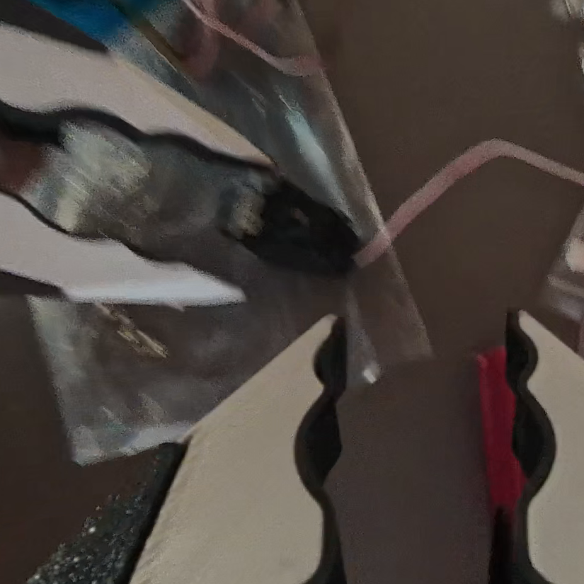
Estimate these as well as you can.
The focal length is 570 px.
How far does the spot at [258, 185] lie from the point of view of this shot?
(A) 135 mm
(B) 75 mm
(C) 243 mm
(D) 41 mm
C
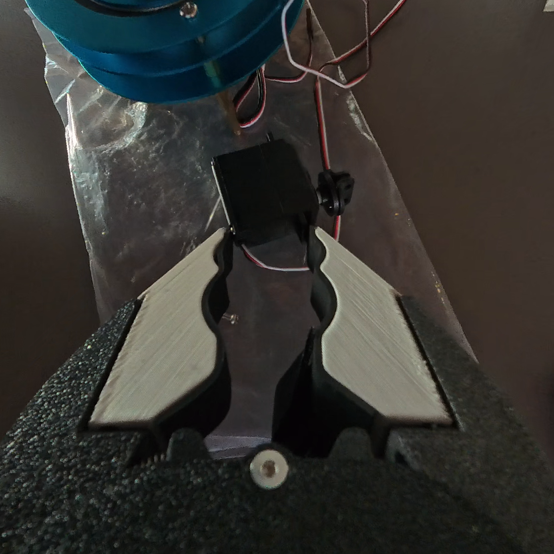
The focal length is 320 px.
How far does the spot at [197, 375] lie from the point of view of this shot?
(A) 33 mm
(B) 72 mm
B
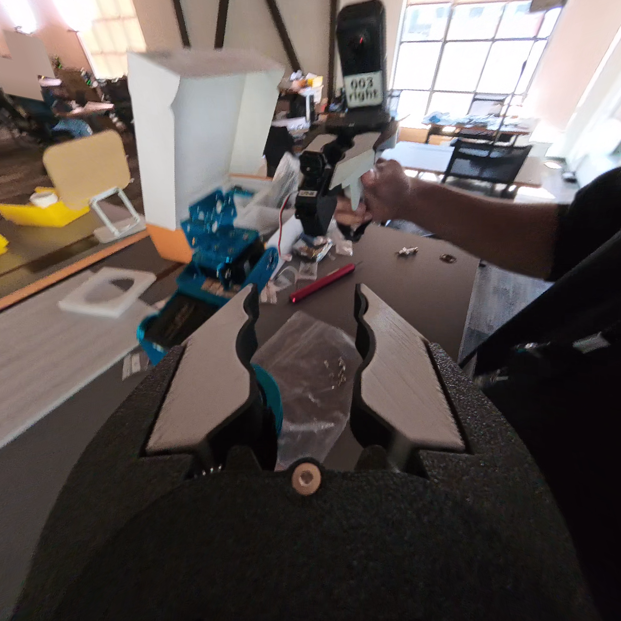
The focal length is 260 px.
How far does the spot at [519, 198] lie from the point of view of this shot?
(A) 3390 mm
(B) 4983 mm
A
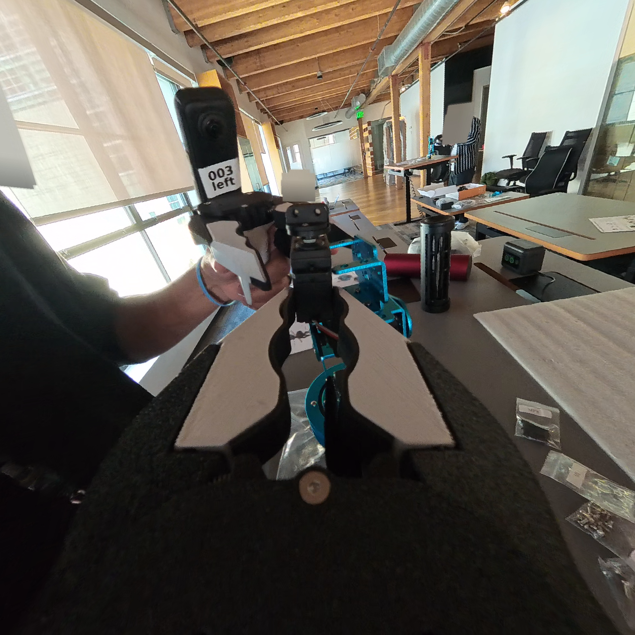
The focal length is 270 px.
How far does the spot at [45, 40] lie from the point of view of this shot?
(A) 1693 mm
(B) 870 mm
A
